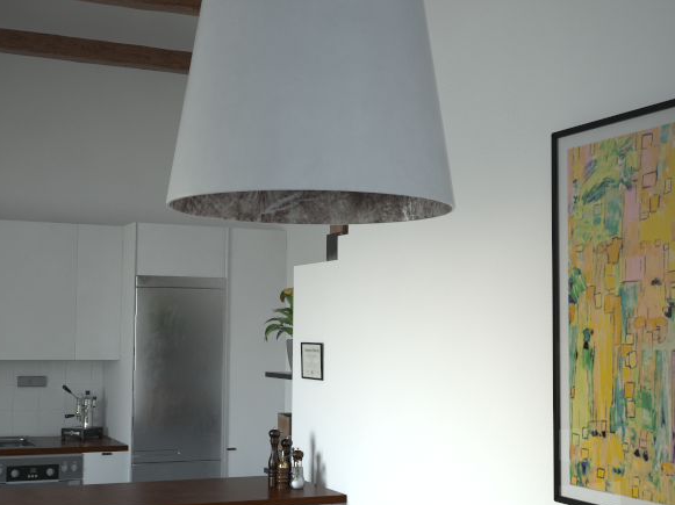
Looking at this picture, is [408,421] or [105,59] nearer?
[408,421]

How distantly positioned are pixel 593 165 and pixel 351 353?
1.84 meters

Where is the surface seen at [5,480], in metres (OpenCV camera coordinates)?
(-2.04, 1.40, 6.25)

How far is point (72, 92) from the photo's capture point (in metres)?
7.35

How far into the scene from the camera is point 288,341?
562 centimetres

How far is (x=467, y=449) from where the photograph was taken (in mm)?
3784

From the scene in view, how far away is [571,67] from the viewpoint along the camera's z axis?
334 cm

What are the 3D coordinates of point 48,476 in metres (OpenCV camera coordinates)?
(-1.80, 1.40, 6.36)

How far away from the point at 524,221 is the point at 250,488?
207 cm

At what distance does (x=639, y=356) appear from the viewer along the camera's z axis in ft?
9.66

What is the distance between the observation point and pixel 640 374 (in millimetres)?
2936

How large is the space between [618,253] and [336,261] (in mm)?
2028

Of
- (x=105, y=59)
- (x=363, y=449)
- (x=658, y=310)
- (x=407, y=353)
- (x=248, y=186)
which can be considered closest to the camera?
(x=248, y=186)

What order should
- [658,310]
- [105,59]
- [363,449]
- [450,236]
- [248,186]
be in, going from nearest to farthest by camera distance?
[248,186]
[658,310]
[450,236]
[363,449]
[105,59]

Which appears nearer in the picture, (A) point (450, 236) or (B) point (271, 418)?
(A) point (450, 236)

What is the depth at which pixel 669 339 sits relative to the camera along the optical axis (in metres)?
2.84

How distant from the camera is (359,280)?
4657mm

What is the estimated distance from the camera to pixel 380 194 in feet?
9.13

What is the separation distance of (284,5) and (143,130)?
5.46m

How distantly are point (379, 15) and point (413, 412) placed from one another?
2.22m

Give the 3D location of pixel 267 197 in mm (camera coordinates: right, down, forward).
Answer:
(-190, -149, 2812)

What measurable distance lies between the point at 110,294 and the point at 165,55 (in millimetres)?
1715

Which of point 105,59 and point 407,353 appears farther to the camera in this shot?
point 105,59
